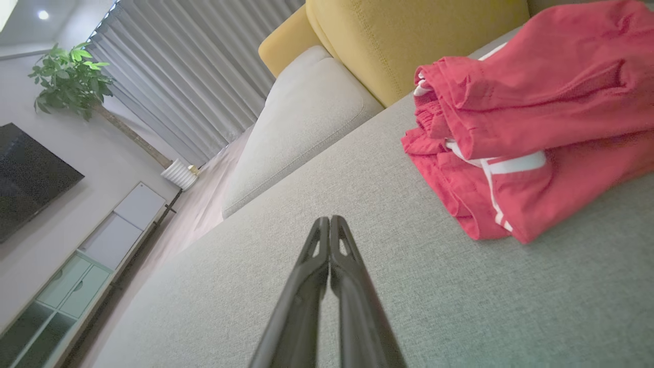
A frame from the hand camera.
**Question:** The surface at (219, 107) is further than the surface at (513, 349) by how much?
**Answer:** 3.53 meters.

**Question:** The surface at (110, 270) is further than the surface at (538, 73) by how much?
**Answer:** 1.88 meters.

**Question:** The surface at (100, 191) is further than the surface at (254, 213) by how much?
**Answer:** 2.14 meters.

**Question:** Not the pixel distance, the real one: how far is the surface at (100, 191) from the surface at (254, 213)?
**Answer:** 3.12 meters.

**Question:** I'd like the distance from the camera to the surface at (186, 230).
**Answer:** 2.14 meters.

